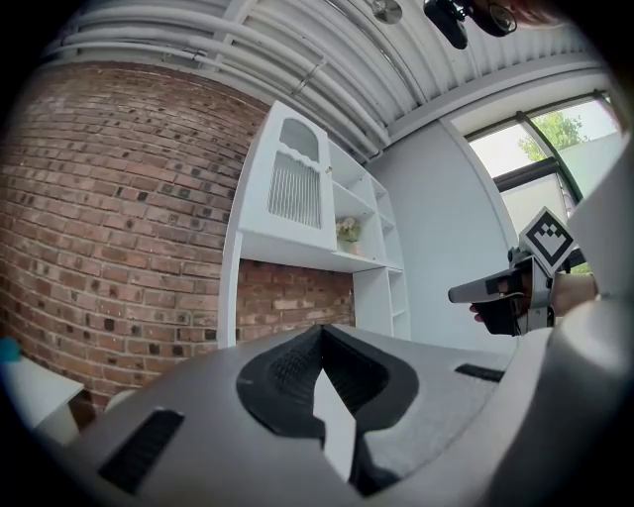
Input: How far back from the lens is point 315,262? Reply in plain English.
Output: 24.6 inches.
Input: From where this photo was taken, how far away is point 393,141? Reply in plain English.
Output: 54.0 inches or so.
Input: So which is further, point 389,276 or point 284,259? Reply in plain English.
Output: I think point 389,276.
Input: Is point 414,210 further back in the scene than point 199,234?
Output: Yes
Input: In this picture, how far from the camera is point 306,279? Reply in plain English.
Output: Close to 30.3 inches.
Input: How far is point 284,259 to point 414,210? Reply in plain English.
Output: About 48.6 inches apart.
